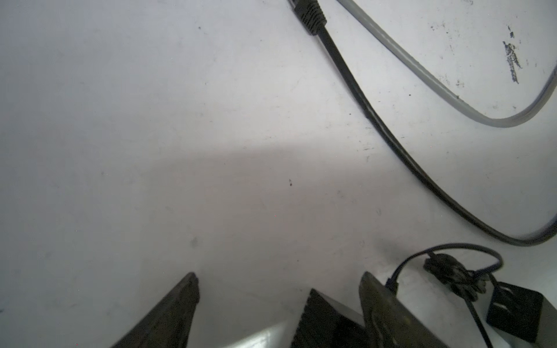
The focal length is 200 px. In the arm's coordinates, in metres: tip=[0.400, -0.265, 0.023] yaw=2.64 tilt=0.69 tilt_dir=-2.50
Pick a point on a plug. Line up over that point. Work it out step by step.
Plug: pixel (309, 14)
Where the gripper would land: (266, 272)
Gap right in the picture ~ 0.026 m
Gap up in the picture ~ 0.151 m
Picture right, in the arm's axes = (cos(yaw), sin(yaw)) = (cos(2.64), sin(2.64)) = (-0.877, 0.481)
Picture up, in the arm's axes = (-sin(yaw), cos(yaw)) = (-0.481, -0.877)
Move = gap right * picture right + gap up * picture up = 0.026 * (-0.877, 0.481) + 0.151 * (-0.481, -0.877) = (-0.095, -0.120) m
Goal = tip + move = (0.400, -0.265) + (-0.095, -0.120) = (0.305, -0.385) m
Distance to move = sqrt((-0.095)**2 + (-0.120)**2) = 0.153 m
Lined up already (within 0.02 m)? 0.153 >= 0.02, so no
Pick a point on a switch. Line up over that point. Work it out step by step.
Switch: pixel (322, 316)
Where the gripper would land: (266, 272)
Gap right in the picture ~ 0.024 m
Gap up in the picture ~ -0.017 m
Picture right, in the arm's axes = (cos(yaw), sin(yaw)) = (cos(2.64), sin(2.64)) = (-0.877, 0.481)
Picture up, in the arm's axes = (-sin(yaw), cos(yaw)) = (-0.481, -0.877)
Move = gap right * picture right + gap up * picture up = 0.024 * (-0.877, 0.481) + (-0.017) * (-0.481, -0.877) = (-0.013, 0.026) m
Goal = tip + move = (0.400, -0.265) + (-0.013, 0.026) = (0.387, -0.239) m
Distance to move = sqrt((-0.013)**2 + 0.026**2) = 0.029 m
Lined up already (within 0.02 m)? 0.029 >= 0.02, so no
